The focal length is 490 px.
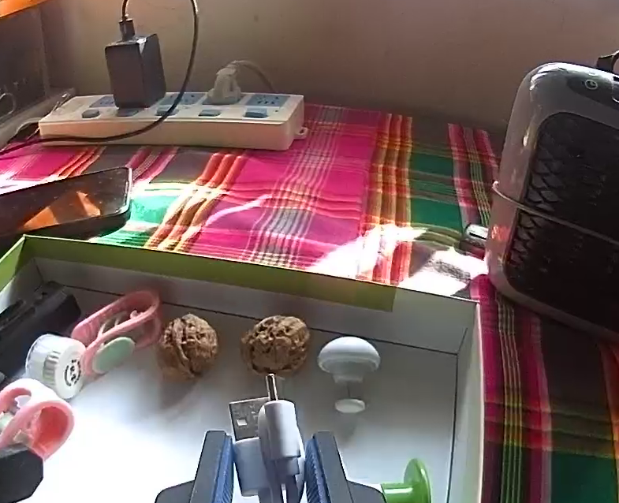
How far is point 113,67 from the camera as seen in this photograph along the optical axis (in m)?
0.40

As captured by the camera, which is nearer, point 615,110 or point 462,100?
point 615,110

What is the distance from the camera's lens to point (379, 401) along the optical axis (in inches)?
7.86

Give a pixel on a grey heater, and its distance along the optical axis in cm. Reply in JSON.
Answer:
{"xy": [607, 206], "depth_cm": 19.5}

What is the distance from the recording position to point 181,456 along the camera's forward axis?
176 mm

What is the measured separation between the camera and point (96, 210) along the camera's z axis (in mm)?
303

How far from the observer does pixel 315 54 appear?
49.4cm

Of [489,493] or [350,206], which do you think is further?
[350,206]

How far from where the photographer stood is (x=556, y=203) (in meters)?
0.21

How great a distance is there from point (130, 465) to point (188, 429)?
2.9 cm

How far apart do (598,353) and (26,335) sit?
0.972 feet

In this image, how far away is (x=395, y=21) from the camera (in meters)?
0.45

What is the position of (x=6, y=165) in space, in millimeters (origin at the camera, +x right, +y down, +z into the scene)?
(-292, -96, 406)

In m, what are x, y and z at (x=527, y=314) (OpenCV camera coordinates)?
(0.121, 0.031, 0.248)

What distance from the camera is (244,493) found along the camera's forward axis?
0.11 metres

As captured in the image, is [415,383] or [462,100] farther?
[462,100]

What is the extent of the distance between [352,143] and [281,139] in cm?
6.5

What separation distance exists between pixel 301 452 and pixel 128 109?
39.9cm
